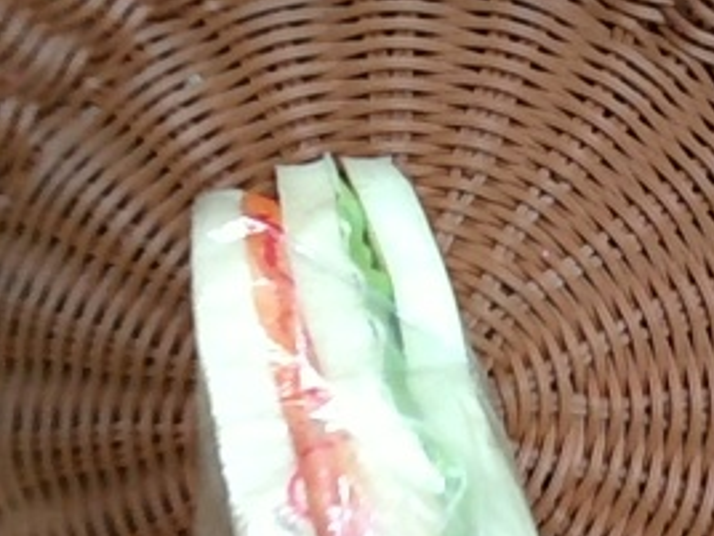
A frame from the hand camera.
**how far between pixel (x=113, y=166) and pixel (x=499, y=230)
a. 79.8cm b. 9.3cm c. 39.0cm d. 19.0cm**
b

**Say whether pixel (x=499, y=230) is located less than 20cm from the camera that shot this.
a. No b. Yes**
a

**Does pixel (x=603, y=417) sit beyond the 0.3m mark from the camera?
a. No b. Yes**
a

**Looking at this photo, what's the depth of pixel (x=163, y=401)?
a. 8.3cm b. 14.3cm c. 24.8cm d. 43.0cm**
c

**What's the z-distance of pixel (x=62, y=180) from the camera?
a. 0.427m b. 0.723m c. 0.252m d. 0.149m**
c

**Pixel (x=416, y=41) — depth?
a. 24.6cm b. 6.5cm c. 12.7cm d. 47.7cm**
a

